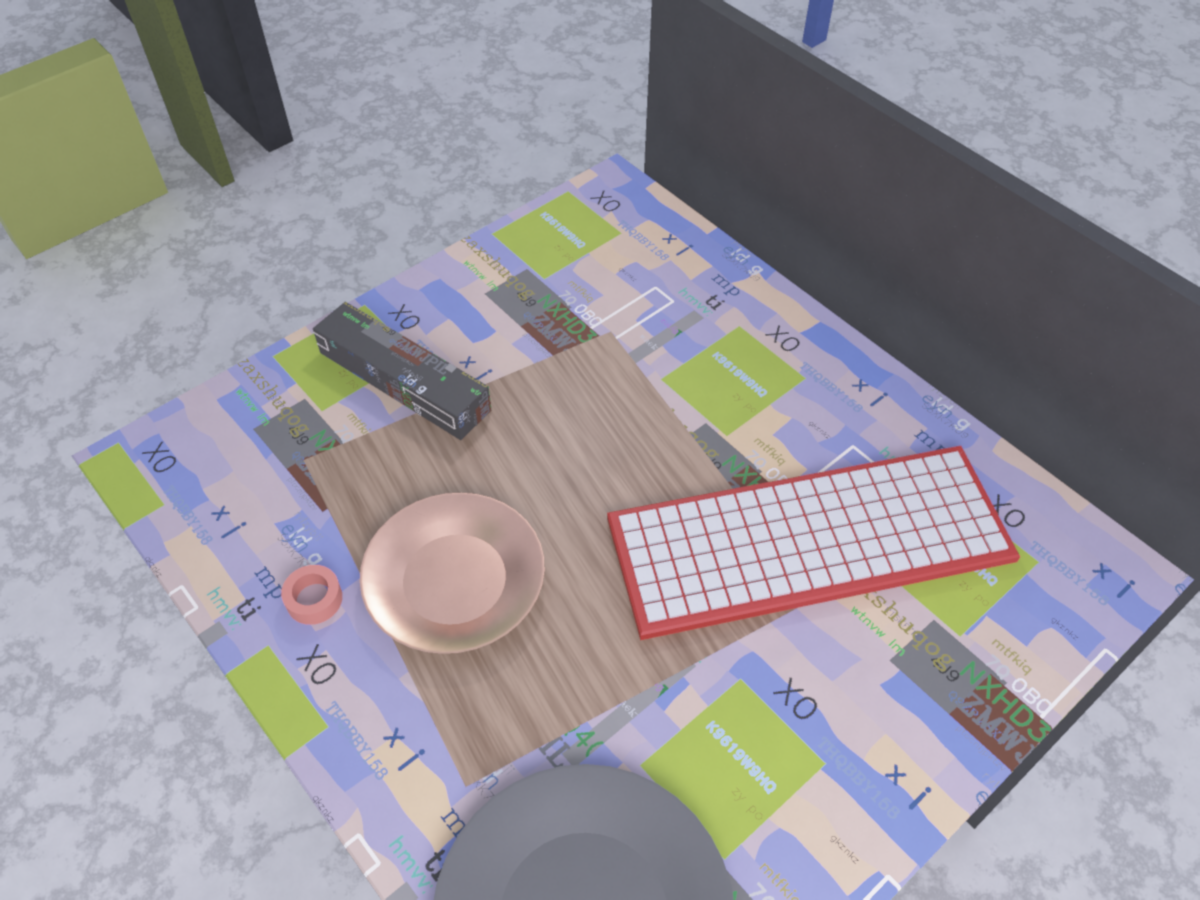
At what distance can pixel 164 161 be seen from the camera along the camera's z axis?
2639mm

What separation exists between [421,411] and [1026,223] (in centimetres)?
60.4

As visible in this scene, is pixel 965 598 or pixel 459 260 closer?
pixel 965 598

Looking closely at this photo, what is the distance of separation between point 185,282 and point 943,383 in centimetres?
181.2

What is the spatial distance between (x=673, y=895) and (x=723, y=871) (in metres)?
0.04

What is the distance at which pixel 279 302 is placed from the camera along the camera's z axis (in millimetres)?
2355

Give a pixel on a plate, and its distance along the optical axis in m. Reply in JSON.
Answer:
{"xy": [452, 573], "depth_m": 0.969}

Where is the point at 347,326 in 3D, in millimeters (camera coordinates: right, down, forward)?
(-261, -128, 1100)

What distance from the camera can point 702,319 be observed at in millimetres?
1162

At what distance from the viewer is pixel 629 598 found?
95.1 centimetres

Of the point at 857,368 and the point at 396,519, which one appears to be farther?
the point at 857,368

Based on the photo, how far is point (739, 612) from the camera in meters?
0.94

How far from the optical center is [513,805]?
0.83 metres

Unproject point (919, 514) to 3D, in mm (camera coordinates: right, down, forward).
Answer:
(298, 60, 992)

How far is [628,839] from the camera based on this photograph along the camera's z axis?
0.83 m

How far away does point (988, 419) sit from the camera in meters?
1.16

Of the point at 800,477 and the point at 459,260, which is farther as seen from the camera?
the point at 459,260

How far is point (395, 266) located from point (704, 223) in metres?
1.32
